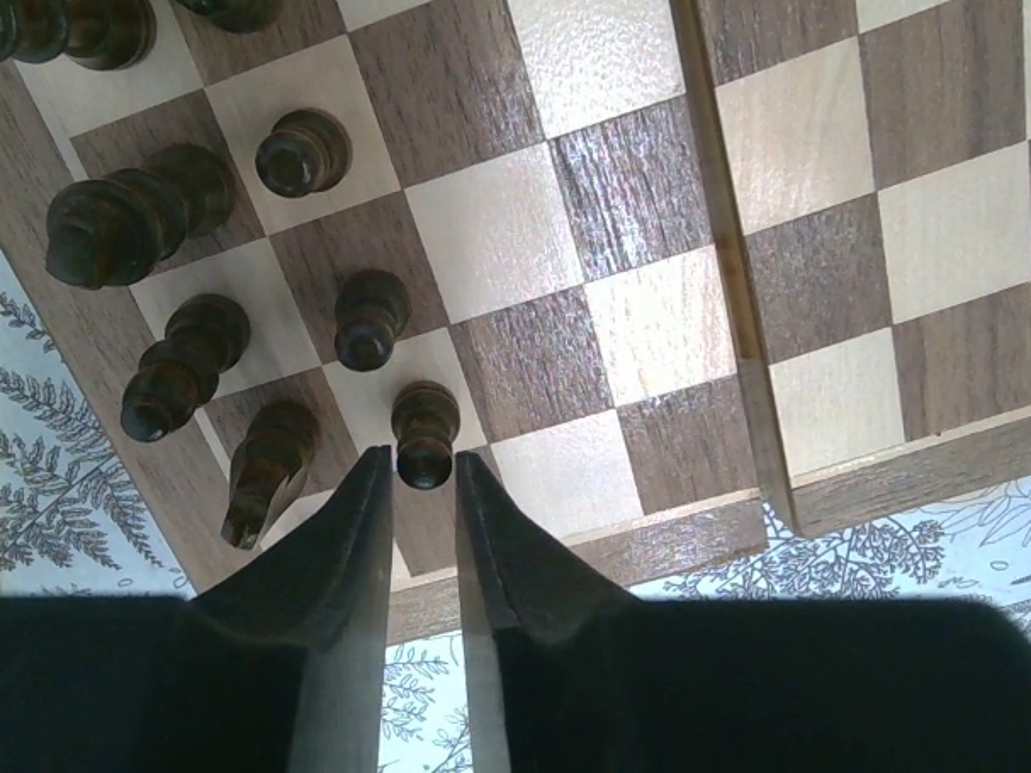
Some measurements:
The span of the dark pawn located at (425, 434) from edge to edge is 1.3 centimeters.
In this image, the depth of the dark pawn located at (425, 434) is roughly 15.1 centimeters.
